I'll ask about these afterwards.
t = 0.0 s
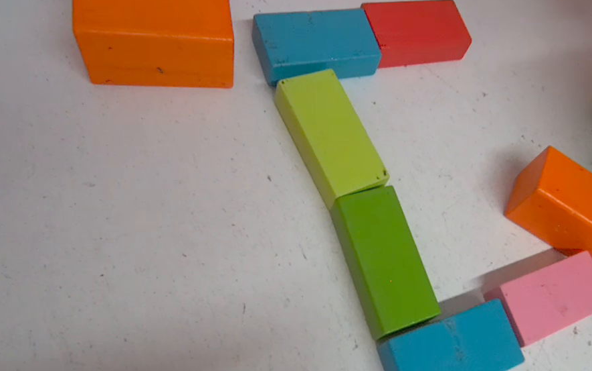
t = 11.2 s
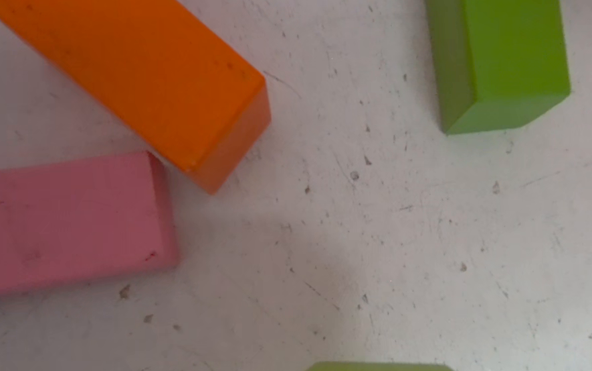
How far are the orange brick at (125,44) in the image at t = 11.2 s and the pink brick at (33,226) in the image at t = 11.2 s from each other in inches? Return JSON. {"answer_in": 1.9}
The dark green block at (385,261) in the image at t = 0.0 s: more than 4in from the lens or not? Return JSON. {"answer": true}
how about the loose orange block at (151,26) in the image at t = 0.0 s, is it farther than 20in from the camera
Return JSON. {"answer": false}
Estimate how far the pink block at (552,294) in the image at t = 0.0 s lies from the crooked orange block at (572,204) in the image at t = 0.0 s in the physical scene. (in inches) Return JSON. {"answer_in": 1.7}
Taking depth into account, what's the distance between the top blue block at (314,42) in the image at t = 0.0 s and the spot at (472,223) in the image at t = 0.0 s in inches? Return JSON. {"answer_in": 4.5}
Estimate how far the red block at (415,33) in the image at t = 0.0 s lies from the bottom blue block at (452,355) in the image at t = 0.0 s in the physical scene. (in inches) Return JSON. {"answer_in": 6.4}
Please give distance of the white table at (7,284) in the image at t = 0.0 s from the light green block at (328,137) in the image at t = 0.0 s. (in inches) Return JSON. {"answer_in": 5.3}
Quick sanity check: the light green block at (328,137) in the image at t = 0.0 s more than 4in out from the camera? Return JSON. {"answer": true}
